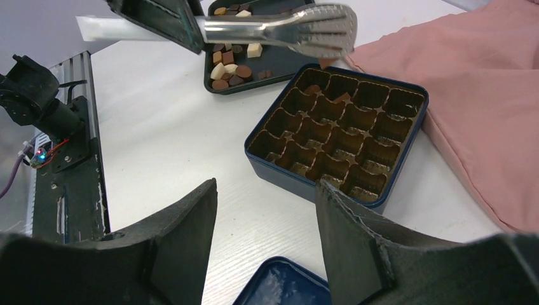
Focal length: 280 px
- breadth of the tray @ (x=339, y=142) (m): 0.186
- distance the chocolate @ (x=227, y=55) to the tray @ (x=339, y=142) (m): 0.309
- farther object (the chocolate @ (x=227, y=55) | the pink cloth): chocolate
